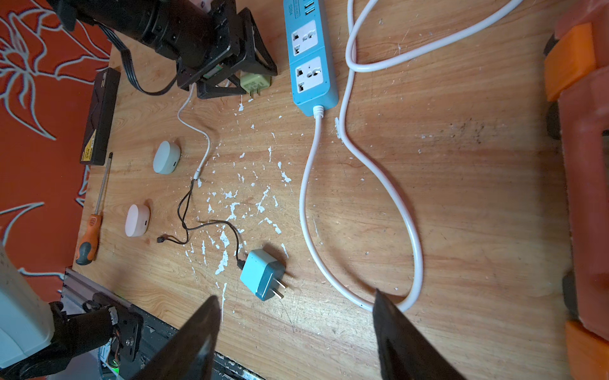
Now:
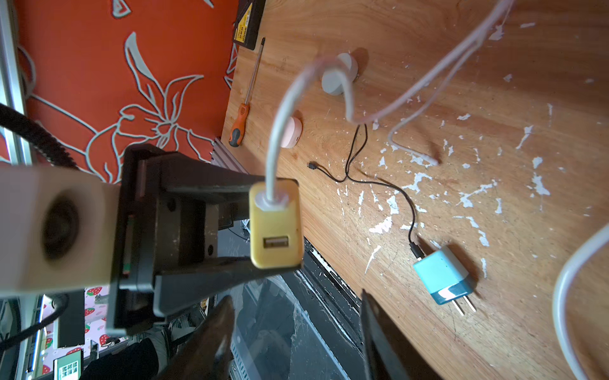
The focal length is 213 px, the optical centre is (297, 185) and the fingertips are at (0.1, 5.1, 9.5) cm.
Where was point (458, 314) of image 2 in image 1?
[287, 303]
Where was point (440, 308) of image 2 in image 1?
[275, 308]
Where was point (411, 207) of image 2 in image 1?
[234, 232]
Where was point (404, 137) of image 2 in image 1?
[217, 183]
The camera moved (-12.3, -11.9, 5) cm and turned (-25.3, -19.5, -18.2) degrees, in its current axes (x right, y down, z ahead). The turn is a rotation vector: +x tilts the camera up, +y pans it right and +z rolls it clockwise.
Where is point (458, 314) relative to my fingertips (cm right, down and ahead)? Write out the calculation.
Match in image 1: (287, 303)
Lens distortion: small
With the camera's turn undone = (287, 303) rotated by (25.3, 19.5, 18.2) degrees = (339, 204)
Shift in x = 339 - 458 = -119 px
Pixels from centre = 339 - 297 = 42 px
Depth = (focal length * move right - pixels from centre * move ahead) / shift = (213 * (-12.3) - 42 * 5) / (-119) = (-2619.9 - 210) / (-119) = -2829.9 / (-119) = 23.8 cm
Right of the camera ~ 18.0 cm
Down from the camera ~ 13.5 cm
From the fingertips = (right, down, depth) - fingertips = (18.0, 13.5, 23.8) - (0.1, 5.1, 9.5) = (17.9, 8.4, 14.3) cm
Is that point where the fingertips would close? no
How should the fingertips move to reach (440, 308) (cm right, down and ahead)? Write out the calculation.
Match in image 1: (275, 308)
Lens distortion: small
With the camera's turn undone = (275, 308) rotated by (25.3, 19.5, 18.2) degrees = (327, 203)
Shift in x = 327 - 440 = -113 px
Pixels from centre = 327 - 297 = 30 px
Depth = (focal length * move right - pixels from centre * move ahead) / shift = (213 * (-12.3) - 30 * 5) / (-113) = (-2619.9 - 150) / (-113) = -2769.9 / (-113) = 24.5 cm
Right of the camera ~ 16.5 cm
Down from the camera ~ 13.2 cm
From the fingertips = (right, down, depth) - fingertips = (16.5, 13.2, 24.5) - (0.1, 5.1, 9.5) = (16.4, 8.1, 15.0) cm
Is that point where the fingertips would close? no
